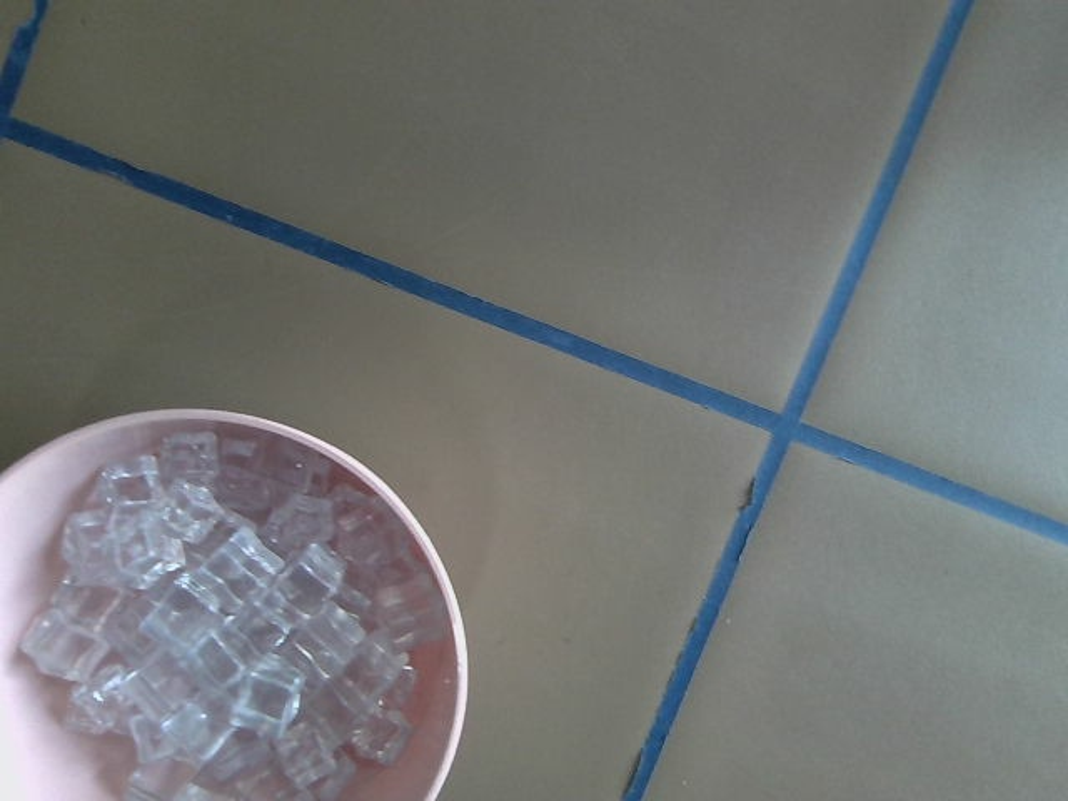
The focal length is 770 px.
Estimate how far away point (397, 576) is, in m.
0.329
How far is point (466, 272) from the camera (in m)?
0.373
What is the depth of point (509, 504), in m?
0.383
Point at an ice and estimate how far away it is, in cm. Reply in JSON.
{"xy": [64, 649], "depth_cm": 32.5}
